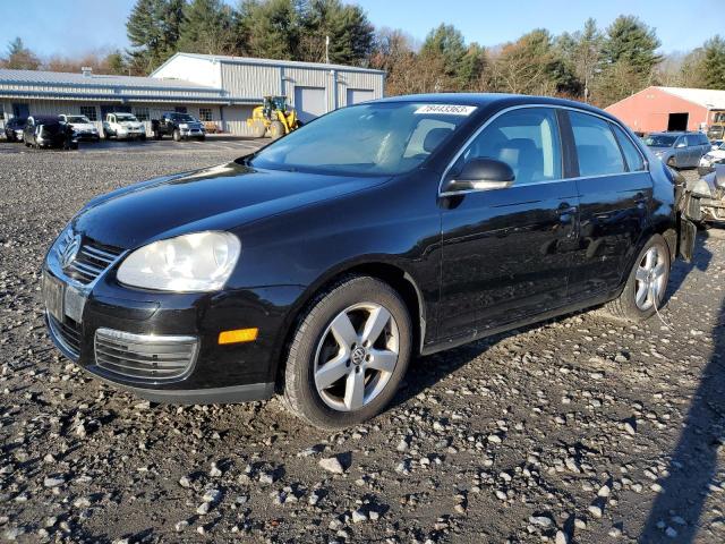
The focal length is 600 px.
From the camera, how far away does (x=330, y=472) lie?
2.71 meters

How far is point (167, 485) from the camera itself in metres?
2.56

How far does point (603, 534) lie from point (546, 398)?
1.21m

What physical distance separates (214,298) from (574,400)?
86.2 inches

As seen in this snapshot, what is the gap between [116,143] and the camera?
33531 millimetres

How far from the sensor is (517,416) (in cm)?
328

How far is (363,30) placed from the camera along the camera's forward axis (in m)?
67.1

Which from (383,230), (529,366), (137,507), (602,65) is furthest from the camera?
(602,65)

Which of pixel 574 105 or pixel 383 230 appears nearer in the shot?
pixel 383 230

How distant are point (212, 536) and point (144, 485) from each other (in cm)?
47

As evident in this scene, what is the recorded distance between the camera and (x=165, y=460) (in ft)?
8.98

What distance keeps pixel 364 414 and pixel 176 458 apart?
932mm

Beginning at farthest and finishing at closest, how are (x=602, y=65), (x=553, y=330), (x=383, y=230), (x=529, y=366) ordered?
(x=602, y=65) > (x=553, y=330) > (x=529, y=366) > (x=383, y=230)

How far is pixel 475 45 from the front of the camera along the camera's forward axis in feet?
228

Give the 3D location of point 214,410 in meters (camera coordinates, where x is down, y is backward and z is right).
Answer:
(0.74, -3.21, -0.79)

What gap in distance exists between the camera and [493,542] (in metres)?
2.29

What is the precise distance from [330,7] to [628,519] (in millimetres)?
68882

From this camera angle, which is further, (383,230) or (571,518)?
(383,230)

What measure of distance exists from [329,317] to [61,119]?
31.3 meters

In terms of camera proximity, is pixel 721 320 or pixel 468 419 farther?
pixel 721 320

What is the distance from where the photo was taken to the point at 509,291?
3.59 meters

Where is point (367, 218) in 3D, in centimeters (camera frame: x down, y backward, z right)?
(-26, -291, 2)

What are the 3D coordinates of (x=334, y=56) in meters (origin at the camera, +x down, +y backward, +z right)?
(-23.38, -65.12, -3.01)
